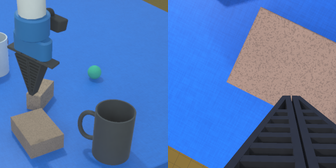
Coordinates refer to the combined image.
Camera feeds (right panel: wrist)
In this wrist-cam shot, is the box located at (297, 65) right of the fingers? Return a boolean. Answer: true
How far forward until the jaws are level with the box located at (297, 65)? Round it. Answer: 8 centimetres or so.
